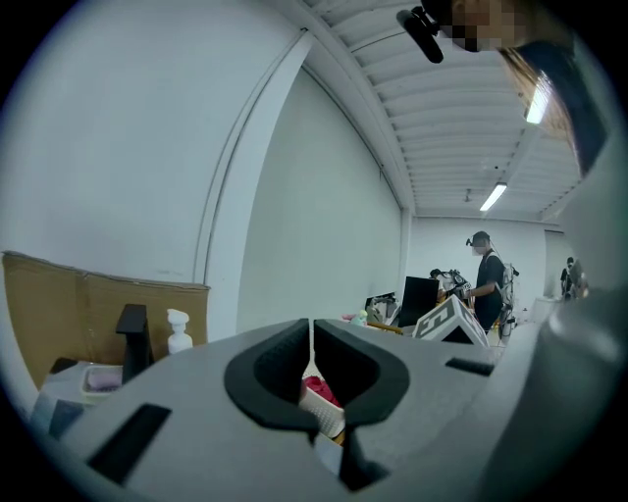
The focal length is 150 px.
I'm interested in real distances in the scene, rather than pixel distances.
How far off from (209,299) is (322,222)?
2.725ft

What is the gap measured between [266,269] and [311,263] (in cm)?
33.5

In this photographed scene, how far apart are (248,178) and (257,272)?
423 millimetres

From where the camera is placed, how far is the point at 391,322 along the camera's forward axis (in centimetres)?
210.8

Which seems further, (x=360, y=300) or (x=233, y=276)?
(x=360, y=300)

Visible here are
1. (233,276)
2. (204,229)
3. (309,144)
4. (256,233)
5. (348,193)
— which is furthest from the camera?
(348,193)

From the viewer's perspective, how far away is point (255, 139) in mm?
395

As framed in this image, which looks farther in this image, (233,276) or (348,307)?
(348,307)

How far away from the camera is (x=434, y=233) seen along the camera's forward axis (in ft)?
12.140

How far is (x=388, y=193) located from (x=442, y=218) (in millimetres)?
2907

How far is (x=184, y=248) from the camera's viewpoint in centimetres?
30.8

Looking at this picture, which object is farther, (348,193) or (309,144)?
(348,193)

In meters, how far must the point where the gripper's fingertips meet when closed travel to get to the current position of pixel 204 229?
0.381

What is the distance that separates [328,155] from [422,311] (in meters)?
1.964

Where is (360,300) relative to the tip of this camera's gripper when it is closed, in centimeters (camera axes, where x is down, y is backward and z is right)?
(57.2, -154.7, 56.6)

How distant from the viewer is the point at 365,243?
1.639 meters

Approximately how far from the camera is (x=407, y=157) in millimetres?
2121

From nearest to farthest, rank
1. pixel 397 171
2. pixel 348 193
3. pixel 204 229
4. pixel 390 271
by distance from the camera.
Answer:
pixel 204 229 < pixel 348 193 < pixel 397 171 < pixel 390 271

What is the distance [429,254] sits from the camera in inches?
144.06

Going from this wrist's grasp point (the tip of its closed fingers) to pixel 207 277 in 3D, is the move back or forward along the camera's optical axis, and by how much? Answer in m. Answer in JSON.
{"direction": "forward", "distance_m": 0.223}

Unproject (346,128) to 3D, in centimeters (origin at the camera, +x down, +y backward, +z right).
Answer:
(-123.0, -125.8, 35.6)

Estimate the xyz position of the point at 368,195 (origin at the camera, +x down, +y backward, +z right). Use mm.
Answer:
(-636, -1667, 678)

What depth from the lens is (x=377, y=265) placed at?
2018 millimetres

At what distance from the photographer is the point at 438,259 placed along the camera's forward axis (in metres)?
3.522

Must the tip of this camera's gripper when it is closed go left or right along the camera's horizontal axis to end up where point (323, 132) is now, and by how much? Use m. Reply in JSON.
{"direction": "right", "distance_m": 0.078}

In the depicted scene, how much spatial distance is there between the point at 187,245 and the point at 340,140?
1.428 m

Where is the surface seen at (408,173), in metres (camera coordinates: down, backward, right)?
(-1.551, -2.538, 1.984)
